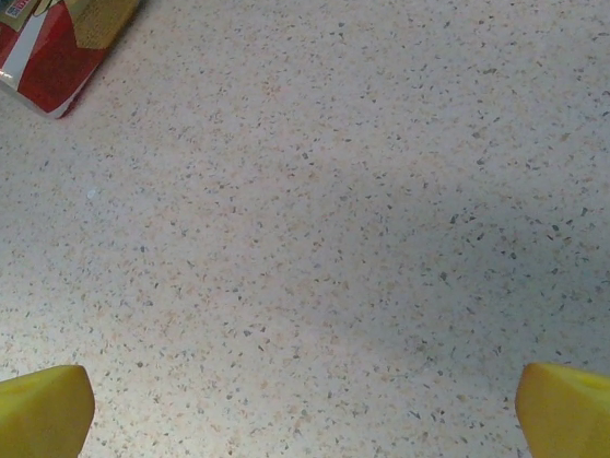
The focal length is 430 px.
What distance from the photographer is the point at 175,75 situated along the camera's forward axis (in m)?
0.332

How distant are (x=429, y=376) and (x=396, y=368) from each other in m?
0.016

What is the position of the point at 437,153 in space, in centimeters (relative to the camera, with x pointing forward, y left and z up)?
(24.5, -7.6, 4.3)

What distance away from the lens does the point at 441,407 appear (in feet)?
0.653

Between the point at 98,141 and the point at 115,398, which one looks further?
the point at 98,141

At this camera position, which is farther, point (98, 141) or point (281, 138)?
point (98, 141)

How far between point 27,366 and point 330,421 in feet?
0.674

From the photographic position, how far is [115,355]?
25.9 centimetres

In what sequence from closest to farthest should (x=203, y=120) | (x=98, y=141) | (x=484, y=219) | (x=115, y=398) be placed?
(x=484, y=219) → (x=115, y=398) → (x=203, y=120) → (x=98, y=141)

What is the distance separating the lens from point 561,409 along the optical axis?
80 millimetres

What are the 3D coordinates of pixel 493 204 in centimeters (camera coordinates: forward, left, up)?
(22.5, -9.9, 1.3)

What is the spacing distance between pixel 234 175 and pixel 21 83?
18.0 centimetres

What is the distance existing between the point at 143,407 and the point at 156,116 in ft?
0.673

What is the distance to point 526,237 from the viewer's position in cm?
21.5

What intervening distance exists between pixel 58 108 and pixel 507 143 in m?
0.331

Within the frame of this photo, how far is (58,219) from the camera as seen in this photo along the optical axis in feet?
1.033

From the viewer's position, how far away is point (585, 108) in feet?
0.751

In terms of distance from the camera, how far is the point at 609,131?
0.221 meters

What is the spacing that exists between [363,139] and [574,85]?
11.8 cm

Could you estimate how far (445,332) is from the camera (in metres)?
0.210

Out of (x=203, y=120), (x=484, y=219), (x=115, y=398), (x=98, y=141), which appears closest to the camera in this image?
(x=484, y=219)

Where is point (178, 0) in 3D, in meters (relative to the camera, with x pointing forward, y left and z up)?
(0.365, 0.109, 0.198)

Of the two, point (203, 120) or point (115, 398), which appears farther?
point (203, 120)
